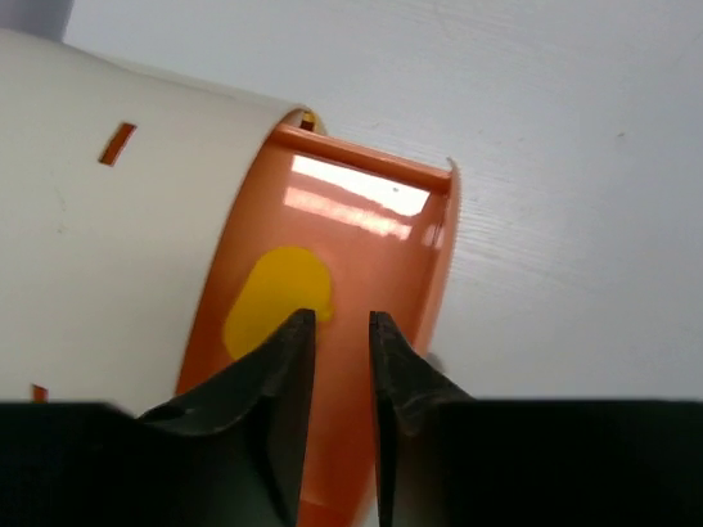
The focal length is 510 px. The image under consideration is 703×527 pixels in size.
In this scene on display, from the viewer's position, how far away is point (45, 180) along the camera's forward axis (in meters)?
0.202

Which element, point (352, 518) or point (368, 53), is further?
point (368, 53)

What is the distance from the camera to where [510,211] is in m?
0.442

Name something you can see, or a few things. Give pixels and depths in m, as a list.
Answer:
- container (88,247): 0.198 m

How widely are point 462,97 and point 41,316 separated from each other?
1.207 feet

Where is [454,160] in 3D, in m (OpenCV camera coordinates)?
(0.090, -0.090, 0.437)

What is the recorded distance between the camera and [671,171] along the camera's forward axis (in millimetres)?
437

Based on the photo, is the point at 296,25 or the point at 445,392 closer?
the point at 445,392

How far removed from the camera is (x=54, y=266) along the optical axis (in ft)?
0.651

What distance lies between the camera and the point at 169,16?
450 mm

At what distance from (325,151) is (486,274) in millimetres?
245

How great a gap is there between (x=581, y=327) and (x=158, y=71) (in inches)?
17.27

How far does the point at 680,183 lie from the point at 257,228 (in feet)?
1.276

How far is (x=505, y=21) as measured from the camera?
44.0 cm

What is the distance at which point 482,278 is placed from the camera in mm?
443

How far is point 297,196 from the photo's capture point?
0.829ft

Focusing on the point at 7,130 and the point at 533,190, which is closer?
the point at 7,130

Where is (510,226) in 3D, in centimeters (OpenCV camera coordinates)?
(14.1, -3.2, 44.2)
